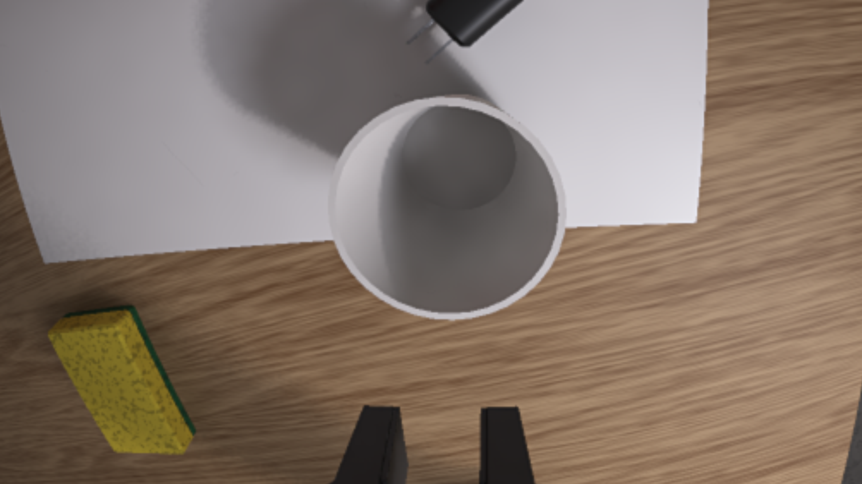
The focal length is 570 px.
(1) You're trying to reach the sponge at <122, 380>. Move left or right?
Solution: left
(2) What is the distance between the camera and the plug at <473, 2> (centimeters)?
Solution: ~22.5 cm
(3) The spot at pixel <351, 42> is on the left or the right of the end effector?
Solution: left
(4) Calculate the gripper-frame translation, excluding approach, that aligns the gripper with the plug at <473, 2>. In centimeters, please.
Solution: 0.3 cm right, then 7.4 cm up
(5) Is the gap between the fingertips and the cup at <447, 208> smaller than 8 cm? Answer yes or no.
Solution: no
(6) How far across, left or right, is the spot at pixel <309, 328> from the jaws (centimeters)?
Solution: 10.2 cm left
